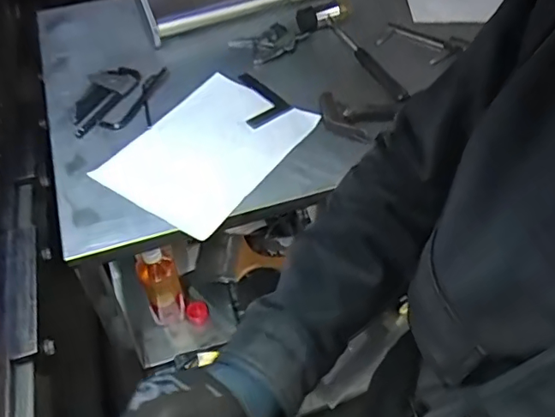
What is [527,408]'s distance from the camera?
279 mm

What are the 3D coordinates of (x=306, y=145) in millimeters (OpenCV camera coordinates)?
(44, -97, 810)

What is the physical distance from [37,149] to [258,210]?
40.2cm

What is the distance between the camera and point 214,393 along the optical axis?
33.9 centimetres

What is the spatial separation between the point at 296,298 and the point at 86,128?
0.568 metres

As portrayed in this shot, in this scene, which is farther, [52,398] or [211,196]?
[52,398]

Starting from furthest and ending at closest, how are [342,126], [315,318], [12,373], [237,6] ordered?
[237,6] > [342,126] > [12,373] > [315,318]

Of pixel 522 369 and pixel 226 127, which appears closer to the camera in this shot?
pixel 522 369

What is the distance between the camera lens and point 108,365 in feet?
4.327

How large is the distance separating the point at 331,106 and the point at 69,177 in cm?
40.7

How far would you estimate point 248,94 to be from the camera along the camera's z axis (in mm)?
876

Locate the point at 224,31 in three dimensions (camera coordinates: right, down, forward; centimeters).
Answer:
(-9.9, -33.2, 98.9)

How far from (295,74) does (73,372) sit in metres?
0.858

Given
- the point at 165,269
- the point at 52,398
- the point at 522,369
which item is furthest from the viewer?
the point at 52,398

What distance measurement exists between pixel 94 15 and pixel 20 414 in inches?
29.38

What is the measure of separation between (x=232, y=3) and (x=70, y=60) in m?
0.320

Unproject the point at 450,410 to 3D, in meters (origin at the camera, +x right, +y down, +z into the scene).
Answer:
(0.118, 0.138, 0.362)

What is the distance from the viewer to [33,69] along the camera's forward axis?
0.963m

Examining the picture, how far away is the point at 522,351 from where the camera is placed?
29.1 cm

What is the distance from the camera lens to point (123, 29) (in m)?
1.008

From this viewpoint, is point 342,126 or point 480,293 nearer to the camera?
point 480,293

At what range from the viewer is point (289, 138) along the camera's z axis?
2.737 feet

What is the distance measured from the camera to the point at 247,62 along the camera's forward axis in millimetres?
938
